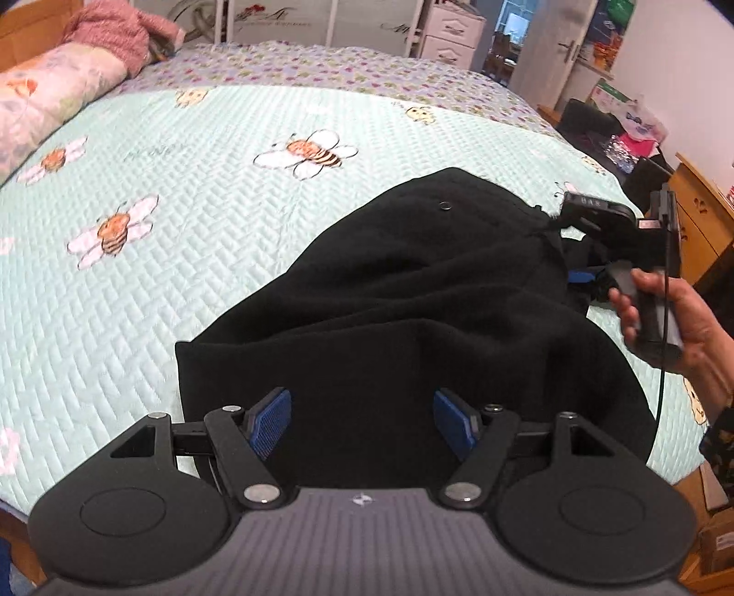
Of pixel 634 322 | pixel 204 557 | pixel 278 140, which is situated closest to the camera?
pixel 204 557

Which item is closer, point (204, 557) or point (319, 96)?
point (204, 557)

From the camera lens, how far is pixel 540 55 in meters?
1.897

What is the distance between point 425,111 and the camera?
74.6 cm

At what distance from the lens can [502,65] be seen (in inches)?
120.83

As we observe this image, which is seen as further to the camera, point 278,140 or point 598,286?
point 278,140

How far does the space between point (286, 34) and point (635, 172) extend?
6.994 ft

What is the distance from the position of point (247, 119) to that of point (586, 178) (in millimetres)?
830

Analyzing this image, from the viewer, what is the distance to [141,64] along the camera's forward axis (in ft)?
2.598

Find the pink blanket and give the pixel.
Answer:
(114, 32)

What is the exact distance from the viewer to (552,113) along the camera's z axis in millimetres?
1679

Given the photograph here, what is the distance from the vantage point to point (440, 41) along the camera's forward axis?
1.714 m

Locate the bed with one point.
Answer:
[192, 239]

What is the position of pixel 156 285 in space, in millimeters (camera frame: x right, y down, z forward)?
(-216, -26, 312)

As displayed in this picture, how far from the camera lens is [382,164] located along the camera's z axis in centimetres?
52.6

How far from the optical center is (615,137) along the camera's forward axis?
4.073ft

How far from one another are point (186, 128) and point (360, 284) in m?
0.538

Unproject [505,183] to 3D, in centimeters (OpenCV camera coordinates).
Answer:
(27.3, -24.1, 57.5)

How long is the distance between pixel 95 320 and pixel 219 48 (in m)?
1.380

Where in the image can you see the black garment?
(413, 312)
